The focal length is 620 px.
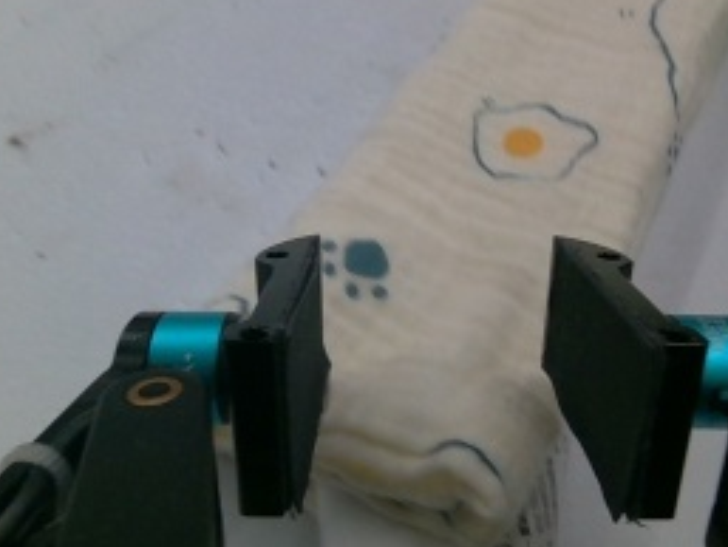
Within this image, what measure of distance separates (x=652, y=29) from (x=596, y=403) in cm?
13.5

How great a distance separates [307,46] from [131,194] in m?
0.081

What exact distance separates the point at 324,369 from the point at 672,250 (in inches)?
4.31

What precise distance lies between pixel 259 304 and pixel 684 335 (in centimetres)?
5.2

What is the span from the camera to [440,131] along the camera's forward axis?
161mm

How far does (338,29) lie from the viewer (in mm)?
214

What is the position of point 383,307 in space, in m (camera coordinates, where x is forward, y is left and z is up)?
(0.119, -0.004, -0.006)

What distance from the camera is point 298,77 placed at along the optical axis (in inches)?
7.79

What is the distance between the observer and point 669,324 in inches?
2.92

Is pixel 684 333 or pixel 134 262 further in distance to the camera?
pixel 134 262

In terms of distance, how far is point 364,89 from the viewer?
7.70 inches

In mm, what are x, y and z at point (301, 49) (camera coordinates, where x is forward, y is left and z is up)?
(206, 21, 76)

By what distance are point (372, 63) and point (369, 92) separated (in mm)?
15

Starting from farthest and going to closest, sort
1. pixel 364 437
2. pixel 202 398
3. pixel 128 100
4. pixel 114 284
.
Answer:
pixel 128 100 > pixel 114 284 > pixel 364 437 > pixel 202 398

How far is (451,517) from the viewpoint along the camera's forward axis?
9.3 centimetres

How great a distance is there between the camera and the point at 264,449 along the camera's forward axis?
7.6cm

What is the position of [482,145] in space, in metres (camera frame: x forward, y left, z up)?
(0.158, -0.031, 0.033)

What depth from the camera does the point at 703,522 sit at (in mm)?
121

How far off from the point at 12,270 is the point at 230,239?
0.054 m

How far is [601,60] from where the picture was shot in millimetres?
170

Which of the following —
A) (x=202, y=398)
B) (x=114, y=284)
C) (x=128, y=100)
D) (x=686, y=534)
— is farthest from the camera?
(x=128, y=100)

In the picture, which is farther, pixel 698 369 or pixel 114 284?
pixel 114 284

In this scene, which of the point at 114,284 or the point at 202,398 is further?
the point at 114,284
